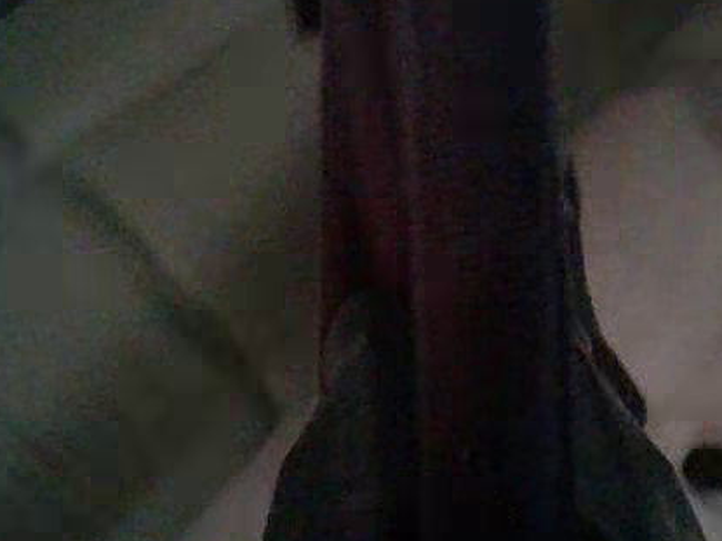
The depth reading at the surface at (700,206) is 90.3cm.
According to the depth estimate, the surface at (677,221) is 89.7cm from the camera.
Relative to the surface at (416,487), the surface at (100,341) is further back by 48.3cm.
